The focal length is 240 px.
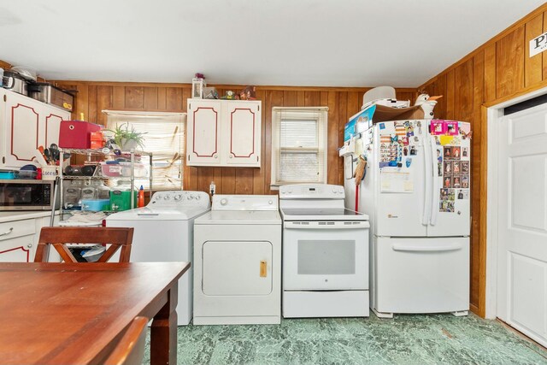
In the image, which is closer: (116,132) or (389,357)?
(389,357)

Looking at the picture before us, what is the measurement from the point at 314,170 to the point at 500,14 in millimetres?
1998

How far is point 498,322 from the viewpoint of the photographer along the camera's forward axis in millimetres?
2029

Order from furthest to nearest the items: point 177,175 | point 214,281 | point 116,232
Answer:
point 177,175 > point 214,281 > point 116,232

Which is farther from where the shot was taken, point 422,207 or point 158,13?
point 422,207

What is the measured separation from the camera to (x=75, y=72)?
2641 mm

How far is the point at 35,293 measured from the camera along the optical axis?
2.70 ft

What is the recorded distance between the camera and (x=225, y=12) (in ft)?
5.68

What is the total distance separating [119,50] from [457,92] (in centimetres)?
326

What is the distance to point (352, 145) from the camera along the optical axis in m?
2.60

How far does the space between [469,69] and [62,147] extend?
154 inches

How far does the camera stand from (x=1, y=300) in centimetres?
78

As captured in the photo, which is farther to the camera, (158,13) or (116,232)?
(158,13)

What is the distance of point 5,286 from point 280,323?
1731 mm

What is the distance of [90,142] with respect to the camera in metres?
2.39

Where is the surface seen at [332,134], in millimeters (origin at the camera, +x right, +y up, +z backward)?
(724, 592, -3002)

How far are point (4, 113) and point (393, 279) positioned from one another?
3.77 meters

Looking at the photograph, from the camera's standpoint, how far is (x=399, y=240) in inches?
82.9

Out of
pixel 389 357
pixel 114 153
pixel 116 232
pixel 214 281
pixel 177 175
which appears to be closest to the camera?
pixel 116 232

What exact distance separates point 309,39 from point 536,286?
8.41 ft

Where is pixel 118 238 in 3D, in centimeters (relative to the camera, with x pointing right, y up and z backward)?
(-82, -29, -128)

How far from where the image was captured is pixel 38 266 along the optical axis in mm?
1070

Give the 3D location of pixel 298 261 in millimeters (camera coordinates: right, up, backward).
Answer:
(215, -671, -2072)
